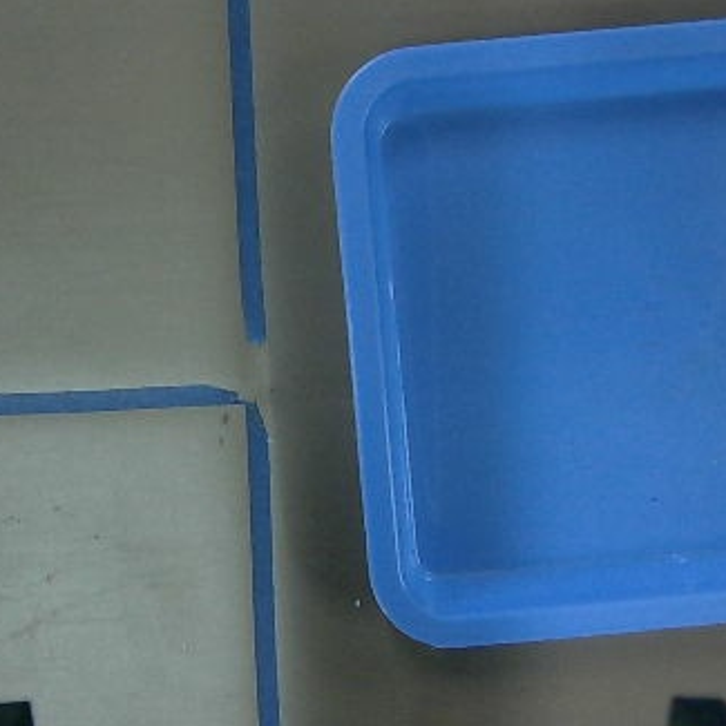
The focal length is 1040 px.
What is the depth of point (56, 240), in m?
0.48
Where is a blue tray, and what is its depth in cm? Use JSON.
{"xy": [664, 266], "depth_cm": 48.3}
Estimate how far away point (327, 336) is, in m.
0.48
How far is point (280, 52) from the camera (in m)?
0.48
